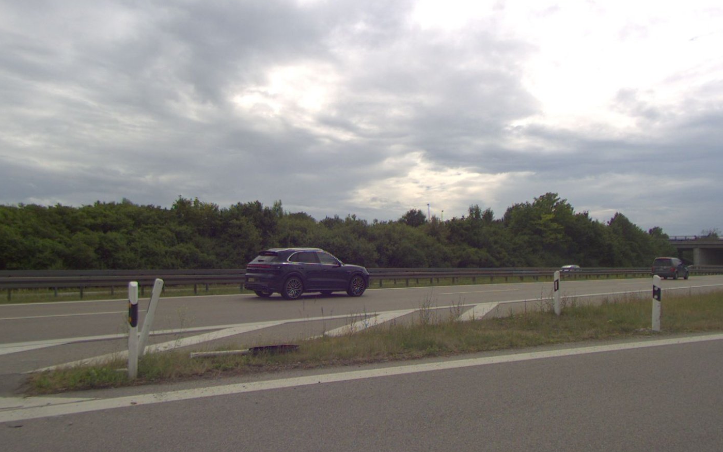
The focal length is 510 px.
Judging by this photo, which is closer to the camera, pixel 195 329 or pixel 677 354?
pixel 677 354

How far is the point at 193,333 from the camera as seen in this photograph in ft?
28.0

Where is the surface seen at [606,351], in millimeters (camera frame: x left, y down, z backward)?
(-3664, 1809, -7800)

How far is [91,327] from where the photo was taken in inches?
348

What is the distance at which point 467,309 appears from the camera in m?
12.9

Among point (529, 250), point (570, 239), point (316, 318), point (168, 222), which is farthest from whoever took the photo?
point (570, 239)

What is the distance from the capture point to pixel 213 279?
14.9 meters

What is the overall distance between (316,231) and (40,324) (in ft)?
124

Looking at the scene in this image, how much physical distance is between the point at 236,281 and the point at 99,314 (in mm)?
5131

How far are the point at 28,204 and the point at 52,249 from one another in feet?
18.6

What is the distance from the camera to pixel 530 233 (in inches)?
3080

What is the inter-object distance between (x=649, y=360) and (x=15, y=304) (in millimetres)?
14097

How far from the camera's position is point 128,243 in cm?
3527

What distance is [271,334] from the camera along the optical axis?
25.4 feet

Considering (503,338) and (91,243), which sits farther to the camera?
(91,243)

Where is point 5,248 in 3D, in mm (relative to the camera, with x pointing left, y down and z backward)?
(21566, 1298, -29533)

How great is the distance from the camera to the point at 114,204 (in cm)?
3965

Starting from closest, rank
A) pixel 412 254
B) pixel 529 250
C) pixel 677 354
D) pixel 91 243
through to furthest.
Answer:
pixel 677 354, pixel 91 243, pixel 412 254, pixel 529 250

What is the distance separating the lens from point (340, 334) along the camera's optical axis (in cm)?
801

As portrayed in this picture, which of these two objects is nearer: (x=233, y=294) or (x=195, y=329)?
(x=195, y=329)

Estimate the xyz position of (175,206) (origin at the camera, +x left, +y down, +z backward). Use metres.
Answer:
(16.21, -1.62, -43.37)

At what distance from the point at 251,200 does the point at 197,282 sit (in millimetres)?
31630

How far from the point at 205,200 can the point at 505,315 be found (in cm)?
3852
